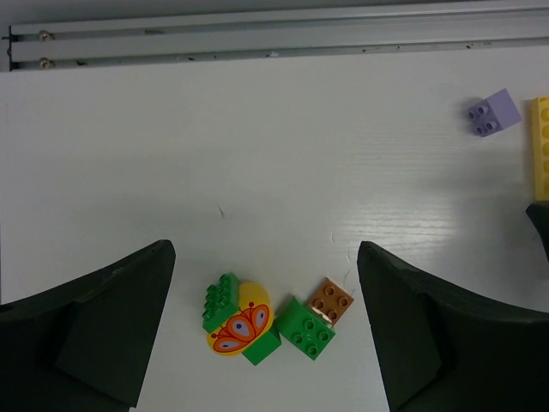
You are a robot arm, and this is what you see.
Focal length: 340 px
If image x increased to the left instead, would the x of the purple lego at (496, 113) minus the x of the green brick at (221, 295) be negative or positive?
1. positive 2. negative
2
From the viewpoint of someone looking back toward the camera, is the purple lego at (496, 113) right of the green brick at (221, 295)?
1. yes 2. no
2
If the photo were rotated 90 degrees clockwise, which would be further left: the green brick at (221, 295) or the purple lego at (496, 113)?
1. the purple lego 2. the green brick
2
